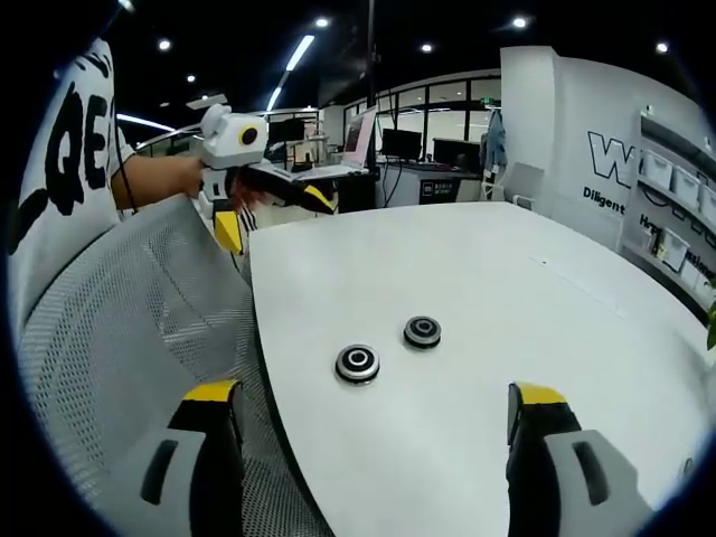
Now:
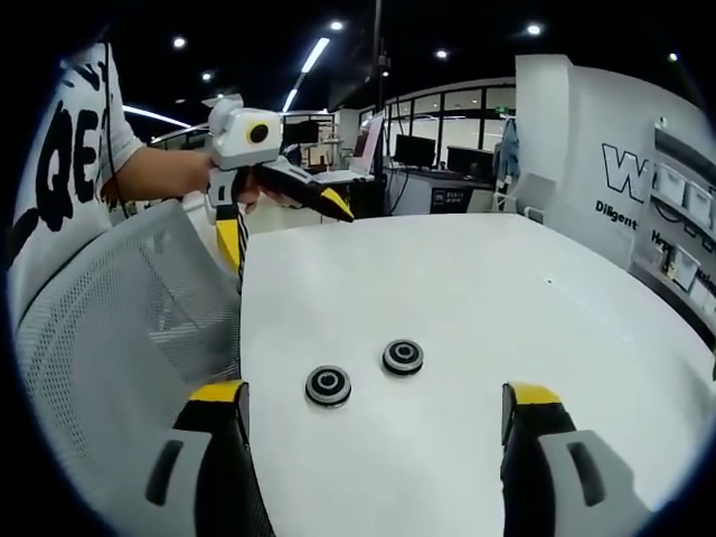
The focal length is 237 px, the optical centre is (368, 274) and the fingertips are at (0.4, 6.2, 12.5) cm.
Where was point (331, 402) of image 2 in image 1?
[362, 379]
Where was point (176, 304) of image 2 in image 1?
[188, 301]
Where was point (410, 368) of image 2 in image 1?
[429, 342]
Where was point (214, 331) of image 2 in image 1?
[226, 326]
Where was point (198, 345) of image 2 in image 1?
[212, 341]
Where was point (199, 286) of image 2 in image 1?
[209, 282]
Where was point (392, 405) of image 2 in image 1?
[415, 379]
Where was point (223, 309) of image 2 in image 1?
[232, 307]
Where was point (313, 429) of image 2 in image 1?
[345, 407]
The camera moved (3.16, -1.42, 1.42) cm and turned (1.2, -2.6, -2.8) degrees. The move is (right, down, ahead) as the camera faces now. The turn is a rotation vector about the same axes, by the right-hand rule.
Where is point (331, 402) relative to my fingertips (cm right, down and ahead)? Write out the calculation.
In image 1: (362, 379)
Lens distortion: too large to triangulate
Depth by eye ≈ 18.9 cm
Right of the camera ≈ -3.3 cm
Down from the camera ≈ 11.5 cm
From the fingertips = (right, down, depth) − fingertips = (-3.3, 11.5, 18.9) − (0.4, 6.2, 12.5) = (-3.7, 5.3, 6.4) cm
Would the fingertips close on that exact spot? no
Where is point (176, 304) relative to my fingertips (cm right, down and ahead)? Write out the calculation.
In image 1: (188, 301)
Lens distortion: too large to triangulate
Depth by eye ≈ 19.7 cm
Right of the camera ≈ -21.3 cm
Down from the camera ≈ 3.4 cm
From the fingertips = (right, down, depth) − fingertips = (-21.3, 3.4, 19.7) − (0.4, 6.2, 12.5) = (-21.7, -2.8, 7.2) cm
Would the fingertips close on that exact spot? no
